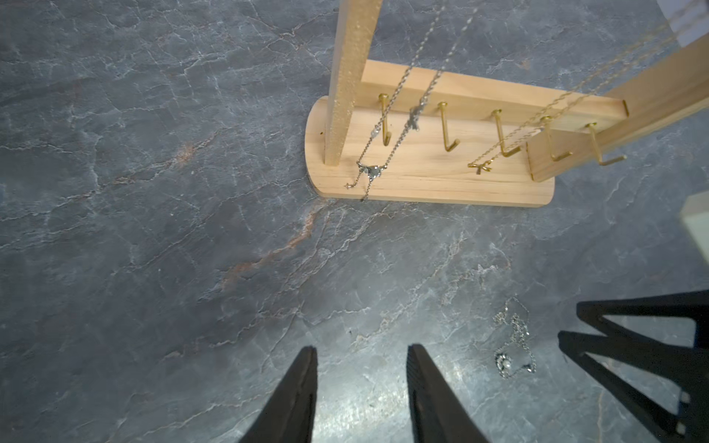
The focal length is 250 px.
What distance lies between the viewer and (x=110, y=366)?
16.6 centimetres

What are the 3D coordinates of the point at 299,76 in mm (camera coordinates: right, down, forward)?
(-56, -129, 241)

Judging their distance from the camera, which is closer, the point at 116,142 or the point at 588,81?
the point at 116,142

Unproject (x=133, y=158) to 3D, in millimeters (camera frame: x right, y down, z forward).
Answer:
(-178, -45, 197)

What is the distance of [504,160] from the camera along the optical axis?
0.251 meters

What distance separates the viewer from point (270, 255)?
20.0 centimetres

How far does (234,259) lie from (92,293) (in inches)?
3.63

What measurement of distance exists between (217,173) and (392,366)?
20.6 cm

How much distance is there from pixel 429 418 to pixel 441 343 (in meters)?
0.157

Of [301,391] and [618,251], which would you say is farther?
[618,251]

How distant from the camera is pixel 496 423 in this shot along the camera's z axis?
0.674 feet

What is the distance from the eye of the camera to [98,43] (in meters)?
0.211

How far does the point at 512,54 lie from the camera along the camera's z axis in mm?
305

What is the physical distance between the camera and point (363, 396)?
191 mm

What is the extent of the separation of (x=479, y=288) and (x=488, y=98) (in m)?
0.152

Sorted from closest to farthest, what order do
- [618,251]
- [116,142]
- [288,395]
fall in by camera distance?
[288,395], [116,142], [618,251]

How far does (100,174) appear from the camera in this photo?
190mm
